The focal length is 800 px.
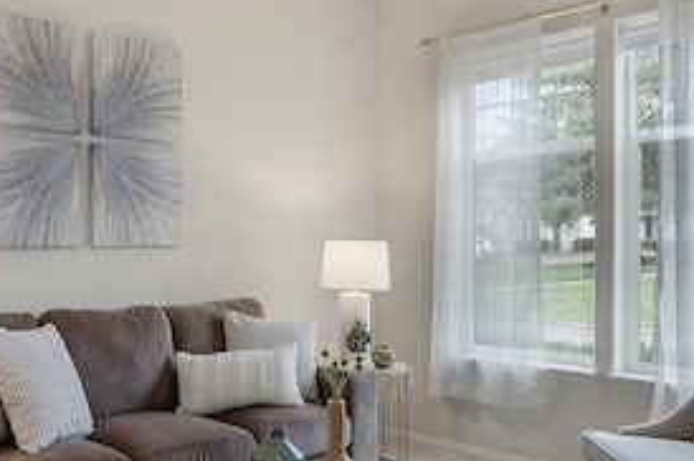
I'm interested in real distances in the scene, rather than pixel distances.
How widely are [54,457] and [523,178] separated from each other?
9.16ft

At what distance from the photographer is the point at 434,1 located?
490 cm

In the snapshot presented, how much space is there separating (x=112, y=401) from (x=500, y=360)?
213 cm

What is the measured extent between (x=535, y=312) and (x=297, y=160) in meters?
1.60

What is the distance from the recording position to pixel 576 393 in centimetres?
424

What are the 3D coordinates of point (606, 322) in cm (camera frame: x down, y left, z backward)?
(47, -131, -416)

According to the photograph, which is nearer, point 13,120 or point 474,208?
point 13,120

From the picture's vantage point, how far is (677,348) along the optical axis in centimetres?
374

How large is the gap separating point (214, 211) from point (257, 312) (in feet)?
1.95

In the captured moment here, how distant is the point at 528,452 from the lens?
439 centimetres

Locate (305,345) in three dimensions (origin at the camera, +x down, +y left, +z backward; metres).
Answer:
(0.56, 0.21, -3.87)

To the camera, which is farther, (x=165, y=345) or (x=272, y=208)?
(x=272, y=208)

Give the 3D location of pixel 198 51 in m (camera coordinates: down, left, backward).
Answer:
(-0.94, 0.79, -4.22)

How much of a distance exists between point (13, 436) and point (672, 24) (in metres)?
3.35

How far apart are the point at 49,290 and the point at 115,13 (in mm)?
1371

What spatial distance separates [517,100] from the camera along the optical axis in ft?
14.4

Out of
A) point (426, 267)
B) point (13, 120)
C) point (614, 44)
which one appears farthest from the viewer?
point (426, 267)

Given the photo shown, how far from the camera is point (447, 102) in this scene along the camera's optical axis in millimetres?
4694

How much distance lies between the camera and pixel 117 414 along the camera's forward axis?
3.32 m

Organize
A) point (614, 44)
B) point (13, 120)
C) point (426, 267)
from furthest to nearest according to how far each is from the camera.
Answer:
point (426, 267) → point (614, 44) → point (13, 120)

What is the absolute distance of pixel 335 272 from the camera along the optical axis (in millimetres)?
4340

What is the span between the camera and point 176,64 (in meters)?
4.07
